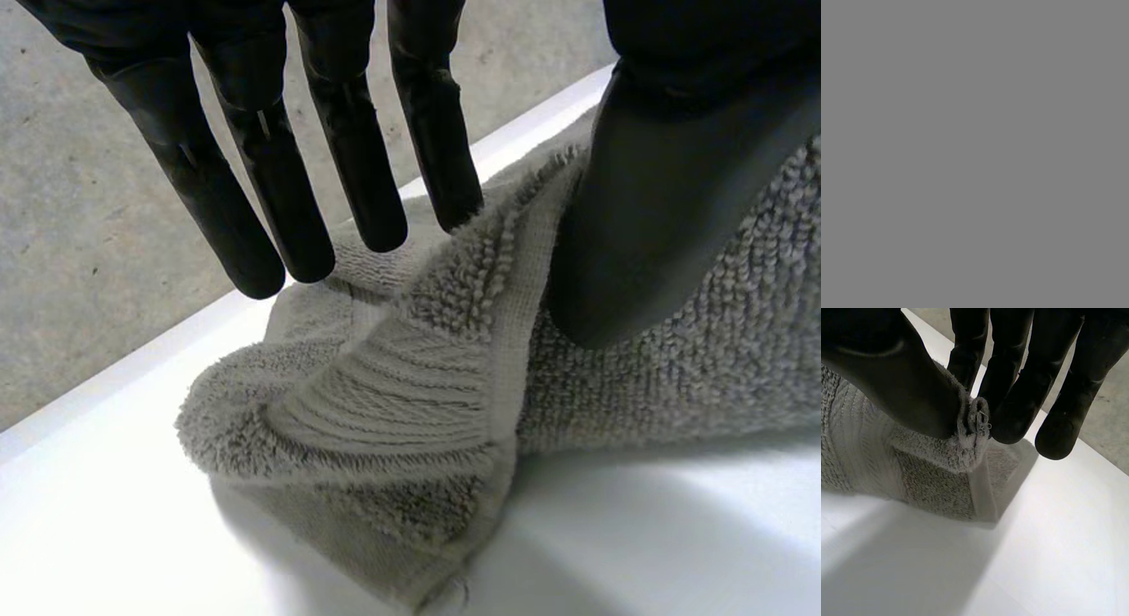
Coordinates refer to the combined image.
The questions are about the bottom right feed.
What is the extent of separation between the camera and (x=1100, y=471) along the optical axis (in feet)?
1.723

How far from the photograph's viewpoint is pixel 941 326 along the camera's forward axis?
2.313 feet

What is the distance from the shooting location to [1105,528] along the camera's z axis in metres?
0.339

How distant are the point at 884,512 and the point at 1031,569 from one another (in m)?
0.127

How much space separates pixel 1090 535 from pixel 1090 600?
0.309ft

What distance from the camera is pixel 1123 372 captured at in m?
0.563

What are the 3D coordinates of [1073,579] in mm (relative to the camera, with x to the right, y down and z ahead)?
(91, 108, 231)

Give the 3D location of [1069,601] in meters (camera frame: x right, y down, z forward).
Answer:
(0.079, 0.116, 0.210)

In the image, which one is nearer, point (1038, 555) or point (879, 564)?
point (879, 564)

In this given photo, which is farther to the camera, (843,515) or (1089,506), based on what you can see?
(1089,506)

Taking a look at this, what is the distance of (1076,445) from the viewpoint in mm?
568

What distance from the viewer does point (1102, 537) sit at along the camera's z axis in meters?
0.319

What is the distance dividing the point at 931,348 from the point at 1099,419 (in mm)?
431

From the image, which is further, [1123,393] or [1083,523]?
[1123,393]

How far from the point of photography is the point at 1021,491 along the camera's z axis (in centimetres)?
28.7

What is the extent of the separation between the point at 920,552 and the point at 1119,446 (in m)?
0.606

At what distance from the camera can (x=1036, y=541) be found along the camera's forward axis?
23.8 centimetres
